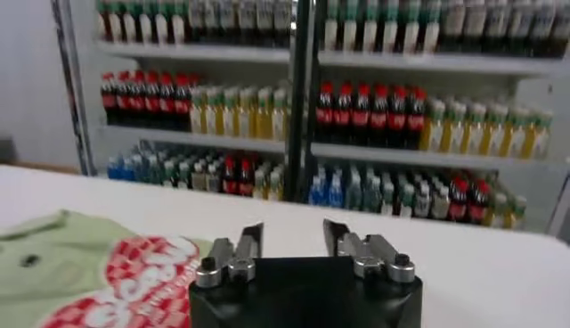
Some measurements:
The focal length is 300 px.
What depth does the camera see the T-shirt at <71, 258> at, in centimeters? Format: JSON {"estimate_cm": 32.3}
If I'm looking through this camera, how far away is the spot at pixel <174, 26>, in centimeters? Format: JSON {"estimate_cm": 122.0}
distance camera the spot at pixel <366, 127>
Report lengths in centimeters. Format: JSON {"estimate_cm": 119.6}
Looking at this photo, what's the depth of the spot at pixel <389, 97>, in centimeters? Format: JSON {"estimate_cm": 118.2}
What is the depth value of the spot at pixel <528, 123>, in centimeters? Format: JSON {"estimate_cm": 109.2}
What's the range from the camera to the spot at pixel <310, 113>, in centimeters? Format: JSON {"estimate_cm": 120.7}
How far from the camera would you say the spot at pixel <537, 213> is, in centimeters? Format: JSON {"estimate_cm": 119.0}
